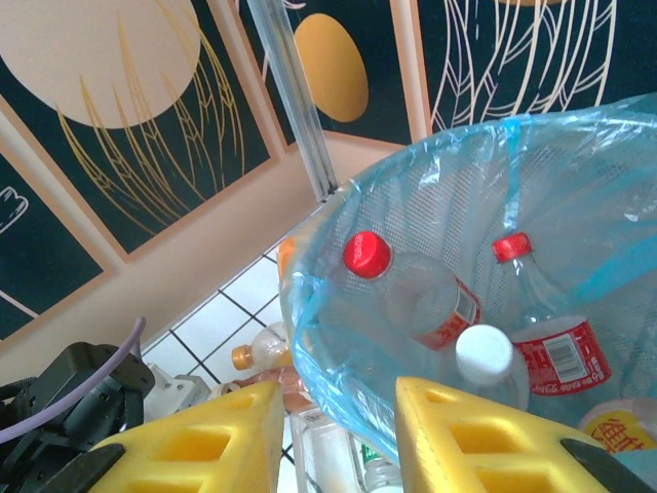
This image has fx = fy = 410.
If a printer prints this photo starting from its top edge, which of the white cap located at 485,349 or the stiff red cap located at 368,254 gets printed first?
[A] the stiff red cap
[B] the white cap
A
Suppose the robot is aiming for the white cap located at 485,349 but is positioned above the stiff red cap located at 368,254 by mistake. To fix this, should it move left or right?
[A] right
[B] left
A
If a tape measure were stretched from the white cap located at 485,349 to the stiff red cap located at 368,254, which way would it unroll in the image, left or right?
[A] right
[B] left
B
